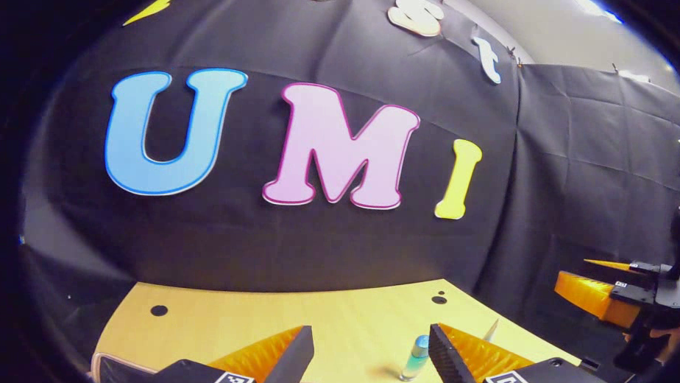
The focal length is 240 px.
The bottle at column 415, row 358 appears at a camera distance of 0.290m.
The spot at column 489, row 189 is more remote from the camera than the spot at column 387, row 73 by 0.225m.
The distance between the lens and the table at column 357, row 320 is 0.528m.
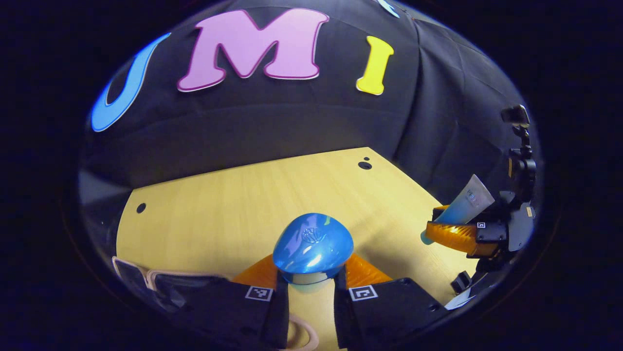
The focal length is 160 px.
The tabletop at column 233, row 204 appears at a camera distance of 0.365m.
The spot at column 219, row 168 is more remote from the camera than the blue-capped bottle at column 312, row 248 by 0.373m.
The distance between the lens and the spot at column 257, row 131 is 0.409m.
